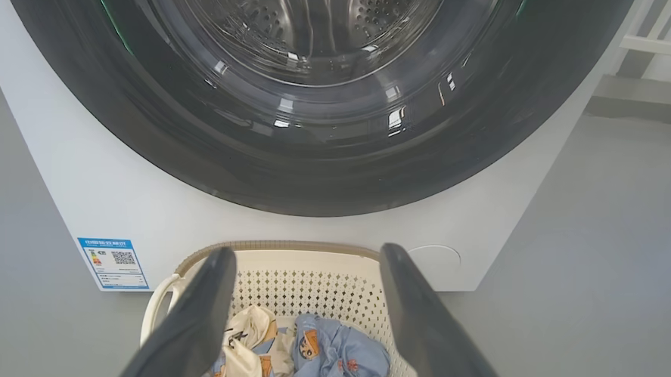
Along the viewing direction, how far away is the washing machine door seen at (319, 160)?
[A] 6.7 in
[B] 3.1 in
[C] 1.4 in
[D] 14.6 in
D
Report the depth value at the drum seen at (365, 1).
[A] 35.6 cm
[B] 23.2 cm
A
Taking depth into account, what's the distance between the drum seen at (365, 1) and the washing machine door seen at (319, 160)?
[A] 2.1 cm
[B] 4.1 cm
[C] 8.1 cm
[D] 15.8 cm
D
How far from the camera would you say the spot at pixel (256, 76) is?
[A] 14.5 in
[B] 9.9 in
A
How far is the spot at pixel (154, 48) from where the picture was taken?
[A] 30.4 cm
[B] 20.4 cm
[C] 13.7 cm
A
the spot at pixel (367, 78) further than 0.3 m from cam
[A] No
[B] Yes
B
